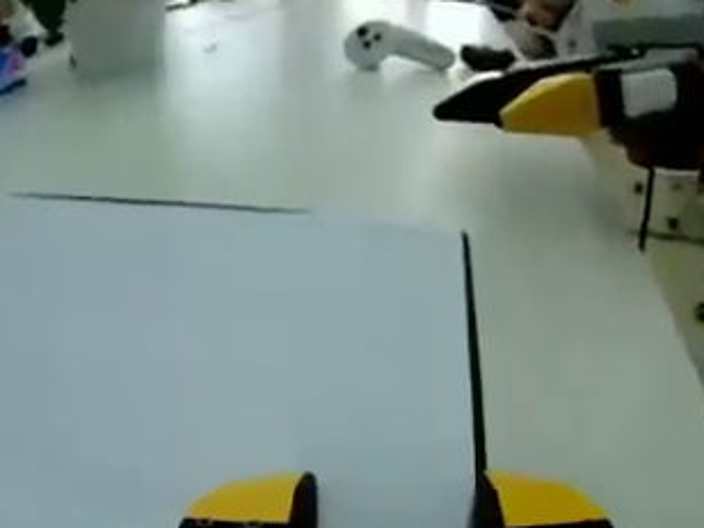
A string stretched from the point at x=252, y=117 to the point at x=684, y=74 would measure 0.318 m.
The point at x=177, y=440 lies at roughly 0.135 m from the camera.
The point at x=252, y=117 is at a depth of 0.384 m.
